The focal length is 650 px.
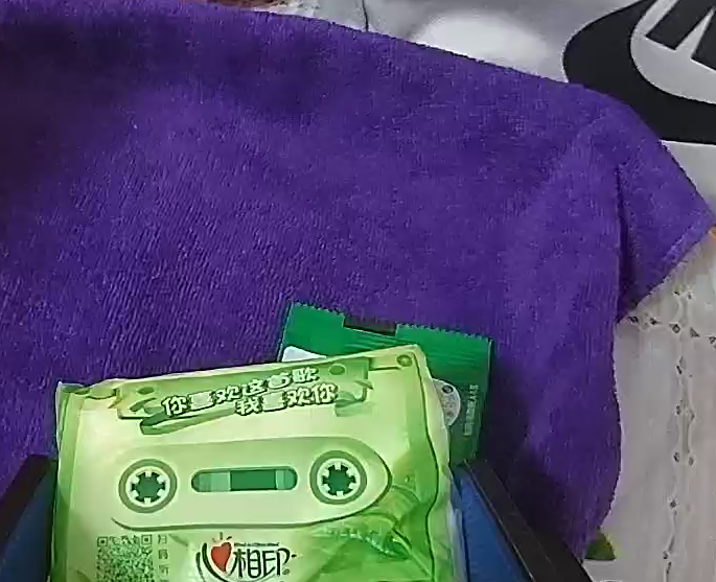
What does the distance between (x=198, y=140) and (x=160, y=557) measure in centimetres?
14.1

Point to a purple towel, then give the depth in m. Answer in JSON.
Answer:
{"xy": [246, 176], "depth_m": 0.193}

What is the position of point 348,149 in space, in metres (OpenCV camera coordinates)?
(-0.002, -0.043, 0.196)

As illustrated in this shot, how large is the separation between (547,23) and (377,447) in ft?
0.43

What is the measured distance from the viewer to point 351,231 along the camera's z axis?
0.19 m

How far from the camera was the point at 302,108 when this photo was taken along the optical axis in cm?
19.7

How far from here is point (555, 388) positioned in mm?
143

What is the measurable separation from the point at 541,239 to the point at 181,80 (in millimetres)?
126

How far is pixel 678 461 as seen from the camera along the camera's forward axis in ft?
0.53

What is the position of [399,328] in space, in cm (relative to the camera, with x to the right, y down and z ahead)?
(1.1, 1.0, 17.2)

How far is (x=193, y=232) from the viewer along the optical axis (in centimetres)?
18.2

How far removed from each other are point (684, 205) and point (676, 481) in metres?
0.07

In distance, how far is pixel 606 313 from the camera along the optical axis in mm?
145

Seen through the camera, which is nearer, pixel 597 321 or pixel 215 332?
pixel 597 321

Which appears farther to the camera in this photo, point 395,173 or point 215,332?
point 395,173

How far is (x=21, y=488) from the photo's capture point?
0.297ft

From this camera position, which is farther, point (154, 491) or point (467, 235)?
point (467, 235)

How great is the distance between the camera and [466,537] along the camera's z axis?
0.334ft
